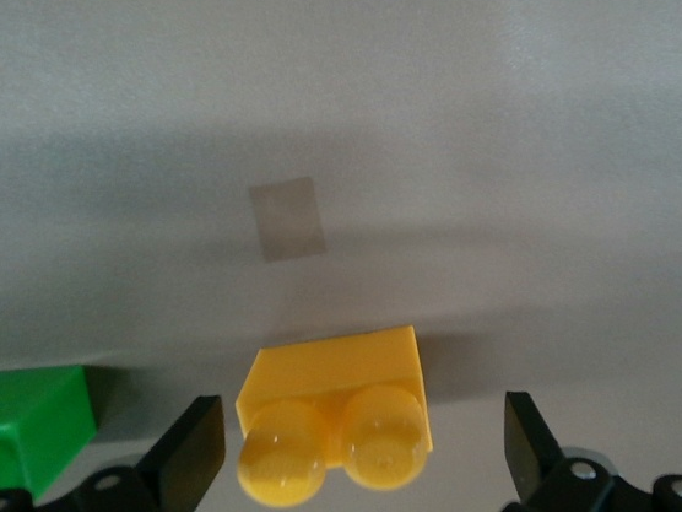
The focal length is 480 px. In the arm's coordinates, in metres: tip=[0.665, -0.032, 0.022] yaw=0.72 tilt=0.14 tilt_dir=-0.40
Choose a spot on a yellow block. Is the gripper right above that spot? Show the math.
Yellow block: at (334, 407)
Where the gripper would land: (366, 402)
Gap right in the picture: about -0.011 m
Gap up in the picture: about -0.001 m
Picture right, in the arm's axes = (cos(yaw), sin(yaw)) = (cos(0.72), sin(0.72)) = (0.752, 0.659)
Picture up, in the arm's axes = (-sin(yaw), cos(yaw)) = (-0.659, 0.752)
Move = gap right * picture right + gap up * picture up = -0.011 * (0.752, 0.659) + (-0.001) * (-0.659, 0.752) = (-0.008, -0.008) m
Target = tip + move = (0.665, -0.032) + (-0.008, -0.008) = (0.657, -0.040) m
Length of the move = sqrt((-0.008)^2 + (-0.008)^2) = 0.011 m
Lined up (within 0.02 m)? 0.011 < 0.02, so yes
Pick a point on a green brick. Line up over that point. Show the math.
Green brick: at (42, 425)
Where the gripper would land: (366, 402)
Gap right in the picture: about -0.113 m
Gap up in the picture: about -0.006 m
Picture right, in the arm's axes = (cos(yaw), sin(yaw)) = (cos(0.72), sin(0.72)) = (0.752, 0.659)
Picture up, in the arm's axes = (-sin(yaw), cos(yaw)) = (-0.659, 0.752)
Move = gap right * picture right + gap up * picture up = -0.113 * (0.752, 0.659) + (-0.006) * (-0.659, 0.752) = (-0.081, -0.079) m
Target = tip + move = (0.665, -0.032) + (-0.081, -0.079) = (0.584, -0.111) m
Length of the move = sqrt((-0.081)^2 + (-0.079)^2) = 0.113 m
Already lined up (within 0.02 m)? 0.113 >= 0.02, so no
